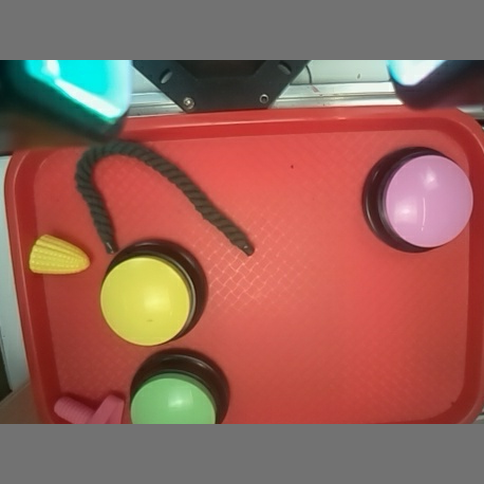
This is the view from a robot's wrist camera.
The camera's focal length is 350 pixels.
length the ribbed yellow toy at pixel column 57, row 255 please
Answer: Roughly 0.045m at its longest.
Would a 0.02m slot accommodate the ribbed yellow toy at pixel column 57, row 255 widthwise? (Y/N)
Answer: N
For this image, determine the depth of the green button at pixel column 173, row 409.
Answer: Its depth is about 0.281m.
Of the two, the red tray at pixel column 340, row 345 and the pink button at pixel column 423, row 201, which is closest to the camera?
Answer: The pink button is closer to the camera.
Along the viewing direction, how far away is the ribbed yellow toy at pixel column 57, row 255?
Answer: Around 0.281m.
